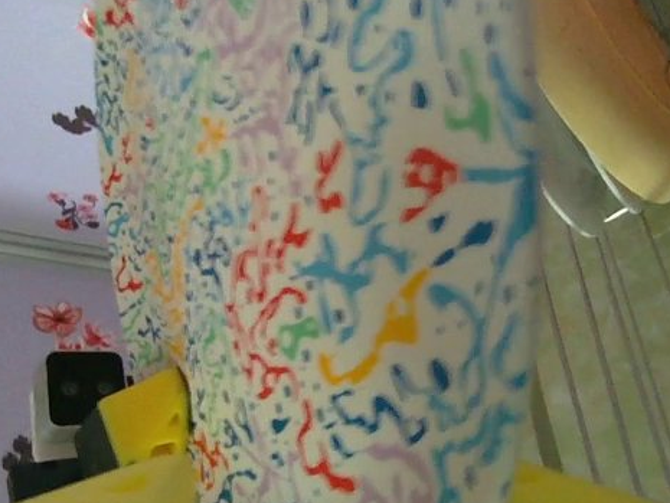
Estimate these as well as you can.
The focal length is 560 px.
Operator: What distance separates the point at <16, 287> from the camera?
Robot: 820 millimetres
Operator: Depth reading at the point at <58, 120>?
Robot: 609 millimetres
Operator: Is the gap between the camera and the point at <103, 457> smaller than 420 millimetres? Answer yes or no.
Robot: Yes
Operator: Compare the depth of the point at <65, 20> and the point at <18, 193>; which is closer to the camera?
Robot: The point at <65, 20>
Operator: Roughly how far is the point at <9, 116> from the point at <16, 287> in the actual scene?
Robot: 323 millimetres
